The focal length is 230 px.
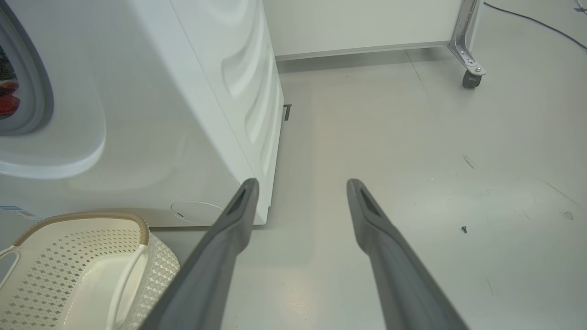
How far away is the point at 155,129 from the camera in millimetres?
272

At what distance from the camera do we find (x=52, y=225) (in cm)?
42.7

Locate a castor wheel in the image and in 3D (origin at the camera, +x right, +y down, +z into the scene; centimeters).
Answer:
(469, 78), at (57.0, -32.4, 68.5)

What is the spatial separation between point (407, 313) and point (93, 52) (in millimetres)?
297

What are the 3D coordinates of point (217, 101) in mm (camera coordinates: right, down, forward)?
(-100, -107, 304)

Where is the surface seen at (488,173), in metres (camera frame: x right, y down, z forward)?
(0.483, -0.017, 0.526)

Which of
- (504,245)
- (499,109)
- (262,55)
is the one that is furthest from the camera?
(499,109)

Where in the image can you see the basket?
(69, 270)

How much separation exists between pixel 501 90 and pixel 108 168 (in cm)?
105.8

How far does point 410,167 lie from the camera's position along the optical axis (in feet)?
1.879

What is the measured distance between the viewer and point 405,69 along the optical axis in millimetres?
831

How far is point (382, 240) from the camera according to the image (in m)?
0.077

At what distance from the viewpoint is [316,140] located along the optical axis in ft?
2.236

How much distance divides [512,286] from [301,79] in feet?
2.845

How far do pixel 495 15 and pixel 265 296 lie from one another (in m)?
1.570

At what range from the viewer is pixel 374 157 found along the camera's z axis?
0.607 meters

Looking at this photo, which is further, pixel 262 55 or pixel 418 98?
pixel 418 98

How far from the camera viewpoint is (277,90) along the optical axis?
726 millimetres

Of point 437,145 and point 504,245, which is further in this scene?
point 437,145
